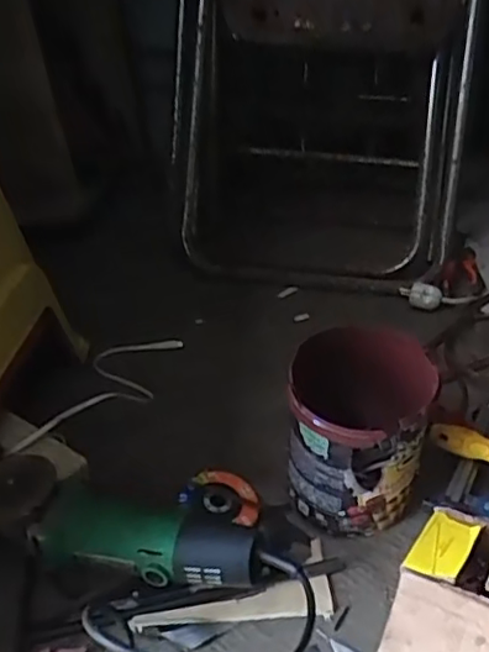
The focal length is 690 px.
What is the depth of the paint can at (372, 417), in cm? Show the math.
Edges: (363, 326), (363, 534)
Physical span ≈ 20.6 cm
Span in pixels = 534 − 326 = 208 px
Depth = focal length × physical span / span in pixels = 690 × 20.6 / 208 = 68.3 cm
